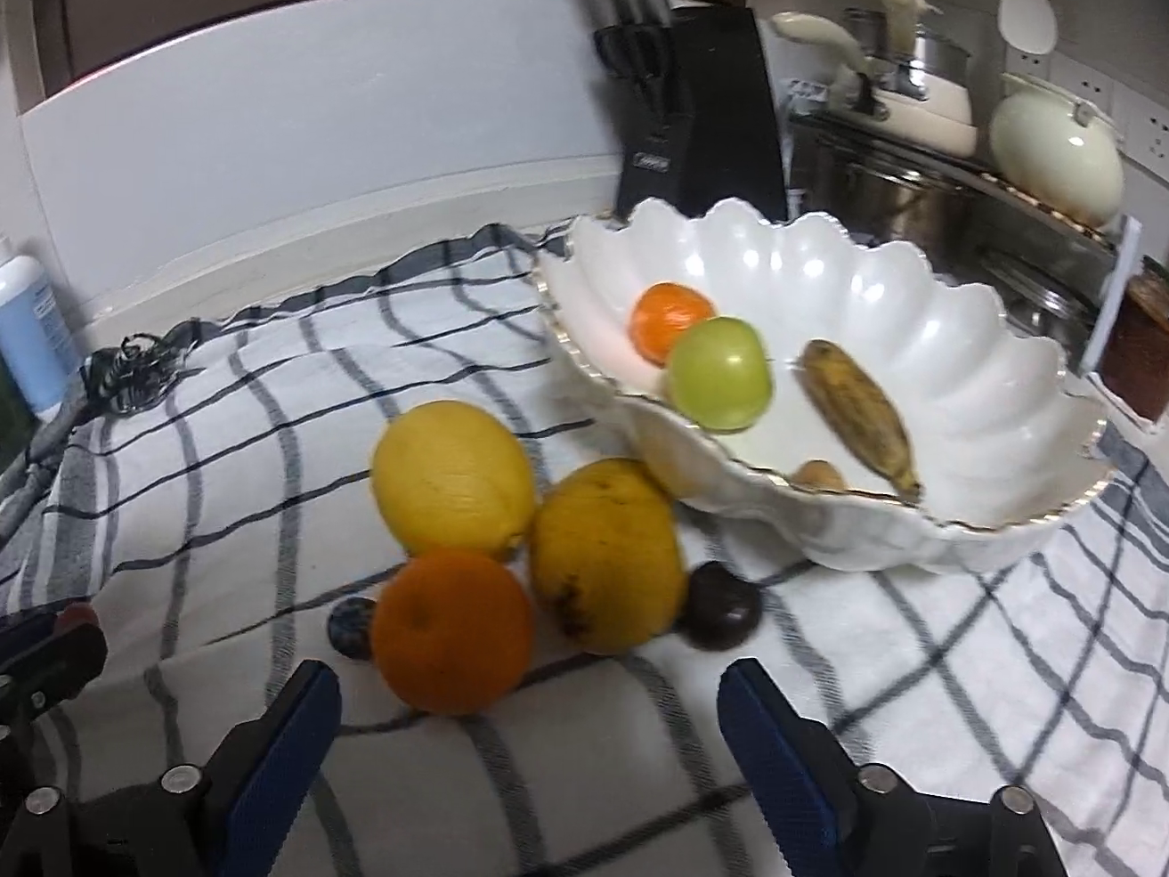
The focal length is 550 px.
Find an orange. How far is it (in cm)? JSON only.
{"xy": [453, 626], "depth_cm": 14.1}
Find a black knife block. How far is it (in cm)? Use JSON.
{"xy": [695, 152], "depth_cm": 37.0}
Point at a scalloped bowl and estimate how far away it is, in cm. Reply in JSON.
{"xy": [898, 325], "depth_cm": 27.3}
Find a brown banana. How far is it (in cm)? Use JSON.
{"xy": [839, 389], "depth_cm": 21.9}
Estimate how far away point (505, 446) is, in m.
0.177
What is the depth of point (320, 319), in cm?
32.7
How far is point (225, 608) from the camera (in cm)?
18.9
